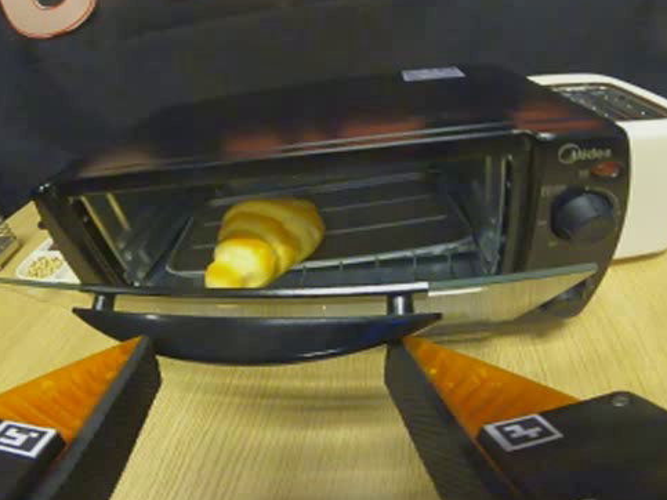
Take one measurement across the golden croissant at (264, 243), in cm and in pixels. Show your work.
True size ≈ 8.0 cm
Edges: (217, 243), (321, 243)
Apparent size = 321 − 217 = 104 px
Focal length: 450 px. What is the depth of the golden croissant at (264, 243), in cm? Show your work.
Depth = focal length × true size / apparent size = 450 × 8.0 / 104 = 34.6 cm
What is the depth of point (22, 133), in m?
0.973
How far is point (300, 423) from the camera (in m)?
0.272
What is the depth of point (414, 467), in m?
0.216
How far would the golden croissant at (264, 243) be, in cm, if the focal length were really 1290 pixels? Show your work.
Depth = focal length × true size / apparent size = 1290 × 8.0 / 104 = 99.2 cm
